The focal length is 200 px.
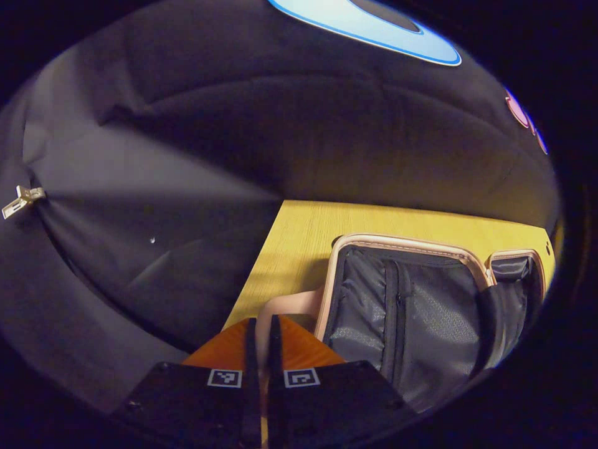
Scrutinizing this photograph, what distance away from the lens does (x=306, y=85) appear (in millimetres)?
200

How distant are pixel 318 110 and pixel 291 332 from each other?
277 mm

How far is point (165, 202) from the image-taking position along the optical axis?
34.1 cm

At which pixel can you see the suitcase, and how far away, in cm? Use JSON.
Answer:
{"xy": [407, 305], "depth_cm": 16.0}

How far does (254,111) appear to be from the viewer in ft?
0.78

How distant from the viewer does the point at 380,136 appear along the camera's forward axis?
24.8 cm

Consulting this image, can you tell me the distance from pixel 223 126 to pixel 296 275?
0.28m

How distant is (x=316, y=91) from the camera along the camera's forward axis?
0.21 metres

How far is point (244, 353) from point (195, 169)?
0.35m

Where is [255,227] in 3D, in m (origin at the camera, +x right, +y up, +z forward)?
(-0.097, -0.009, 0.441)

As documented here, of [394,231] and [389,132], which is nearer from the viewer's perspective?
[389,132]

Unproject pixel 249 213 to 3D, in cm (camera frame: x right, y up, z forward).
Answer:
(-10.5, 2.7, 42.0)

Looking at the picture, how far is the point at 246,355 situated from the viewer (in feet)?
0.25

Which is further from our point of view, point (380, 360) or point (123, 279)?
point (123, 279)

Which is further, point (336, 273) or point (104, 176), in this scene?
point (104, 176)

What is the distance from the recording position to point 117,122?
8.23 inches

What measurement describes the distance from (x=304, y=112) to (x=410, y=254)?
0.24 meters

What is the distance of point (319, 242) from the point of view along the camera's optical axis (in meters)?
0.33
